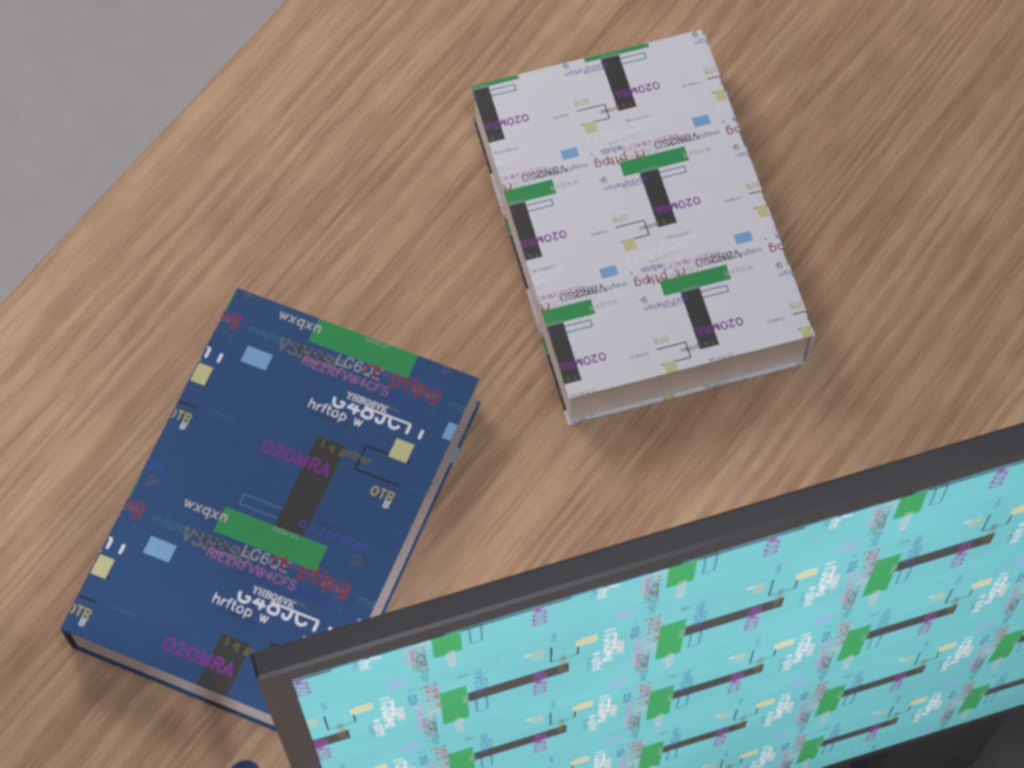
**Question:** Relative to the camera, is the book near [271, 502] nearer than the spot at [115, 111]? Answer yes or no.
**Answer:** yes

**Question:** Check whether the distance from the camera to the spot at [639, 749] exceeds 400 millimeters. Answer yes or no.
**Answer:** yes

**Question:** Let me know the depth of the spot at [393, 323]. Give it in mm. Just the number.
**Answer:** 1185

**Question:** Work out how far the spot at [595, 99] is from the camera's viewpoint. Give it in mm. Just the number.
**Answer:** 1199

